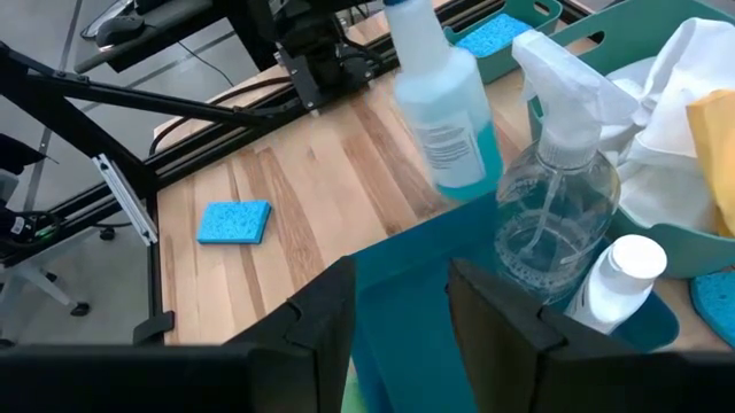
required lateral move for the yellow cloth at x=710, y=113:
right
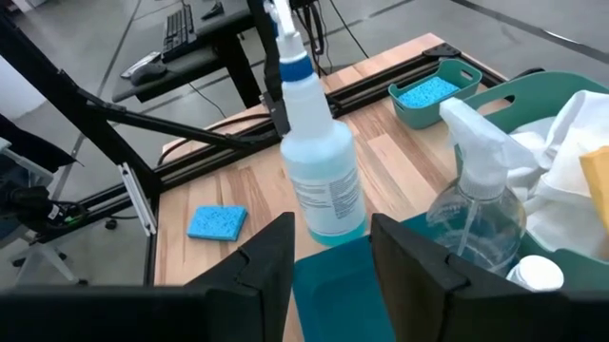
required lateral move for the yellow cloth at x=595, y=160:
right
